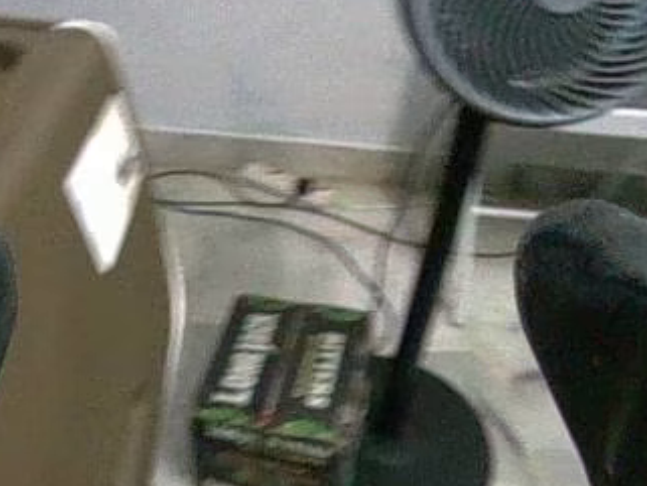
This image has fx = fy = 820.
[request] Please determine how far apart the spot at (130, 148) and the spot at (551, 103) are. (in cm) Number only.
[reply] 43
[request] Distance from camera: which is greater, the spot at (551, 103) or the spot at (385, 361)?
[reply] spot at (385, 361)
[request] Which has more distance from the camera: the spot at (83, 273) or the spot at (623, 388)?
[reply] spot at (83, 273)
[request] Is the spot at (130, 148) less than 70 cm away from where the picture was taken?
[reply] Yep
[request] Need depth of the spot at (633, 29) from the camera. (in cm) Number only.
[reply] 72
